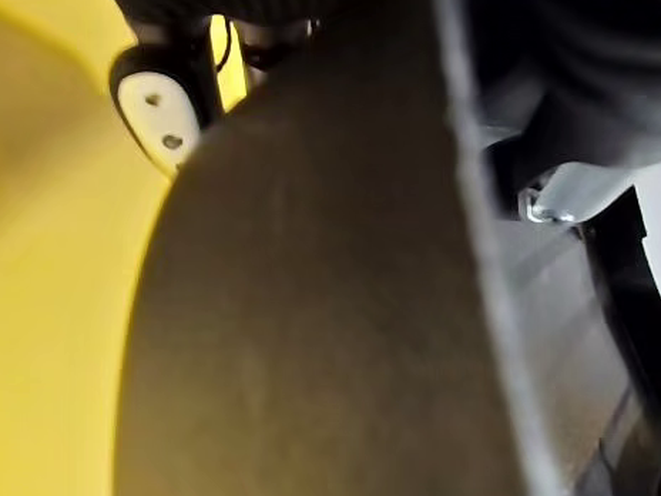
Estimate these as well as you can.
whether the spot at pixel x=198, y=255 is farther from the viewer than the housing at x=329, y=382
Yes
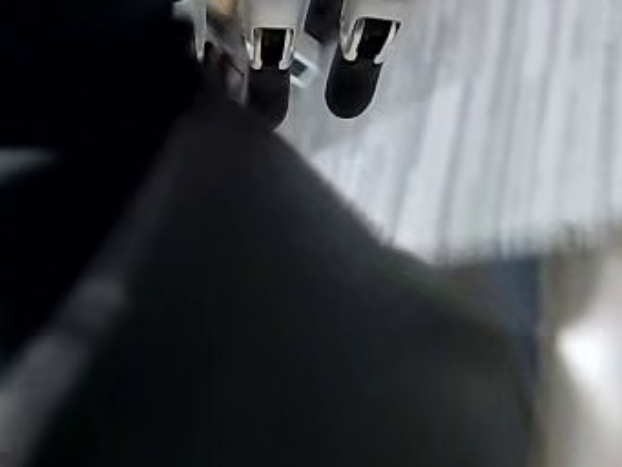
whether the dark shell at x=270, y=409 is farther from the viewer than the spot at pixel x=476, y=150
No
